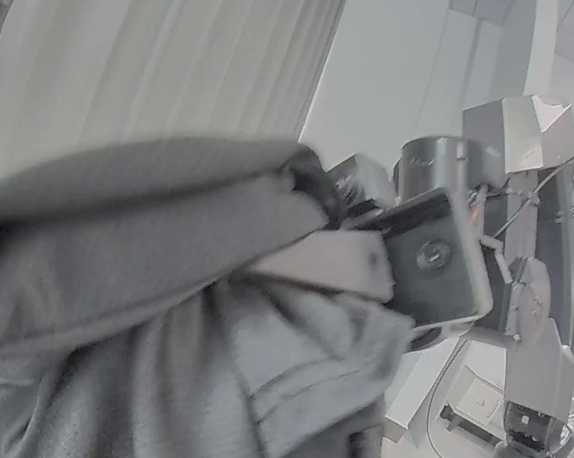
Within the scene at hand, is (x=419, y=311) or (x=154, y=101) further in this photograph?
(x=154, y=101)

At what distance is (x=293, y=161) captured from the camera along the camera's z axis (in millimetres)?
115

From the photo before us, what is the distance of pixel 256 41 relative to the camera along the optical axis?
1.515 metres

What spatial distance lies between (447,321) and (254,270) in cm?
7.9

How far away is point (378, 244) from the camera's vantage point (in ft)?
0.470

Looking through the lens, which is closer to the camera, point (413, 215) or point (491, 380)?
point (413, 215)

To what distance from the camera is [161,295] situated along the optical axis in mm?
74

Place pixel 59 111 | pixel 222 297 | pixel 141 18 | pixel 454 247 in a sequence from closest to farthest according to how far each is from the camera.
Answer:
1. pixel 222 297
2. pixel 454 247
3. pixel 59 111
4. pixel 141 18

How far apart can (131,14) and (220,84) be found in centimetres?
53.8

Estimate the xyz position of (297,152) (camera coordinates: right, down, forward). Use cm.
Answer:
(0.4, -2.4, 11.6)

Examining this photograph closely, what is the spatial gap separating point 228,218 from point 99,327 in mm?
41

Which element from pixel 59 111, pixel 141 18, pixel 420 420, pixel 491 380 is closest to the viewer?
pixel 59 111

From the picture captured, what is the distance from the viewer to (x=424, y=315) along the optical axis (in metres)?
0.133

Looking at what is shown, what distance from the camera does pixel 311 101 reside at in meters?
2.539

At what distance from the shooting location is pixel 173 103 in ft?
3.749

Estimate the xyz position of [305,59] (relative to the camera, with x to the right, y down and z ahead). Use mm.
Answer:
(147, -1021, 2138)

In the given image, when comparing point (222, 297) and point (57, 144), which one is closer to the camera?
point (222, 297)

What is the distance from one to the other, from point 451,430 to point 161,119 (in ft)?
8.257

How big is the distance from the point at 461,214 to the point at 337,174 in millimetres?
69

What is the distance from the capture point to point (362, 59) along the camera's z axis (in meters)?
2.563

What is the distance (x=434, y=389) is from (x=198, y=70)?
172.0cm

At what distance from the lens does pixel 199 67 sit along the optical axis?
1208mm

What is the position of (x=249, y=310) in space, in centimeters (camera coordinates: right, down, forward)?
(-1.0, 2.3, 9.7)
